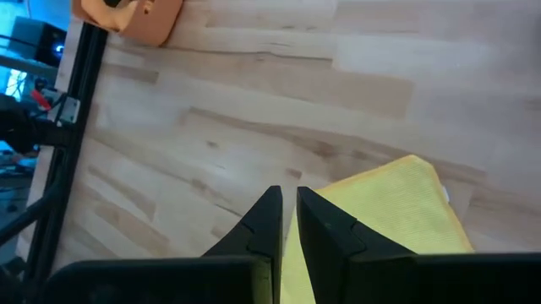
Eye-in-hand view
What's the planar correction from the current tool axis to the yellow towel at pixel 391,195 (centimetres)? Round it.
right 12 centimetres, down 9 centimetres
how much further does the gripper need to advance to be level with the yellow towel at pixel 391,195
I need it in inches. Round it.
approximately 6 inches
